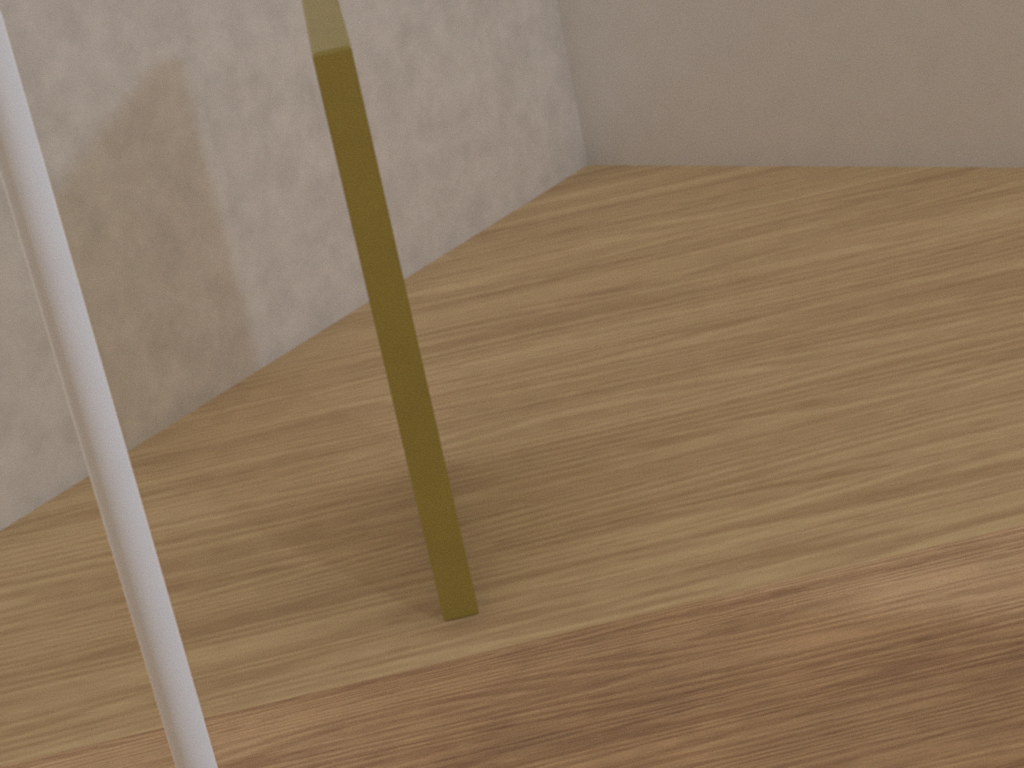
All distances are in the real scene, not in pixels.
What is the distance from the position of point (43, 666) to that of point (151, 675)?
2.460 meters

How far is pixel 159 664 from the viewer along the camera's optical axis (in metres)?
0.467

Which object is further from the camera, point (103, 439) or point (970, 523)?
point (970, 523)

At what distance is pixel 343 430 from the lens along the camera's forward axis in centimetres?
342.1

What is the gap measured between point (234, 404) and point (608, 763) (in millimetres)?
2971

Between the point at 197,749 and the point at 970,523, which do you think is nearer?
the point at 197,749

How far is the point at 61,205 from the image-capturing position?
11.052 ft

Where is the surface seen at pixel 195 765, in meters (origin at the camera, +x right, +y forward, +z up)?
(-0.072, 0.476, -0.086)

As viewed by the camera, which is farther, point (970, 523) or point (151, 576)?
point (970, 523)

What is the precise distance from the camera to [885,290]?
11.578 ft

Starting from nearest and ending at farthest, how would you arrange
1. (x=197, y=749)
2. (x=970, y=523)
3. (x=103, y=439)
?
(x=103, y=439) → (x=197, y=749) → (x=970, y=523)

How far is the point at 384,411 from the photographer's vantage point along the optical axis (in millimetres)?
3463

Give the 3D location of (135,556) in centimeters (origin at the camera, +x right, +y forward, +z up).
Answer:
(-8.2, 45.7, -3.7)

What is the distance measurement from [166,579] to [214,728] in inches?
90.06

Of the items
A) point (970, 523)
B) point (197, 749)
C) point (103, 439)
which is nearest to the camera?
point (103, 439)

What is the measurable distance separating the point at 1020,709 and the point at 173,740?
1.052ft

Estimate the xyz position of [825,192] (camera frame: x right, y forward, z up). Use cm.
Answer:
(60.6, 407.2, 37.0)

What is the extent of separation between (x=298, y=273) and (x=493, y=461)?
2.644 feet

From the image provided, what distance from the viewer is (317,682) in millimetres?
2655

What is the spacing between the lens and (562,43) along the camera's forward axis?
14.625 feet

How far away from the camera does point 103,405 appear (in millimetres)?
445

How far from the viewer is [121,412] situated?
350.3 centimetres

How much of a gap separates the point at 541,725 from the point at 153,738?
0.150 meters
